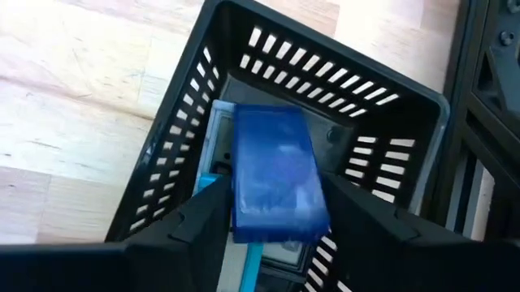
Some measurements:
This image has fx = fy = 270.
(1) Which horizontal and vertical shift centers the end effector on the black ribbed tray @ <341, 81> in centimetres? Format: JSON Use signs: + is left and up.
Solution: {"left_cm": -2.9, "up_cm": 4.0}
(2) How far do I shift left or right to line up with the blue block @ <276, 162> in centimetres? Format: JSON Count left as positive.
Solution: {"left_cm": 0.3}
